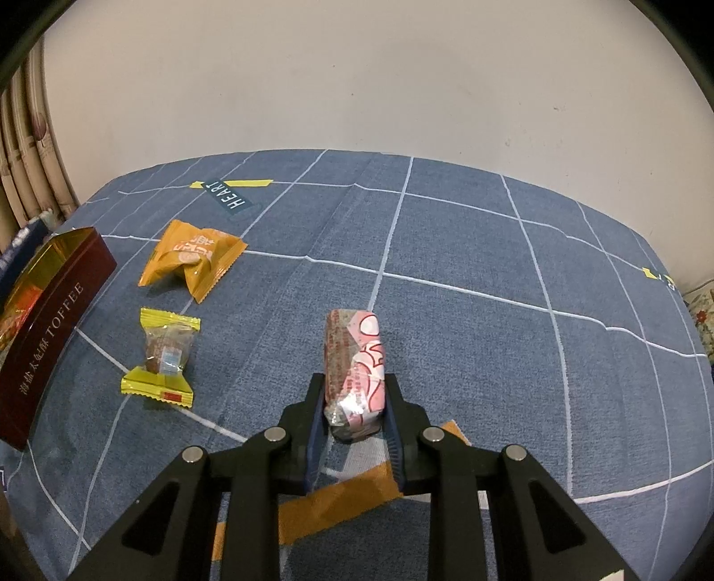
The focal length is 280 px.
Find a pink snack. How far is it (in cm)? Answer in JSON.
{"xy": [353, 346], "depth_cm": 10.8}
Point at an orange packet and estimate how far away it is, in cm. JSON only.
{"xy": [199, 255], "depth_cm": 16.5}
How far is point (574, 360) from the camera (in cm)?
12.9
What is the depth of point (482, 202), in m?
0.252
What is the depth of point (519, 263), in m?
0.188
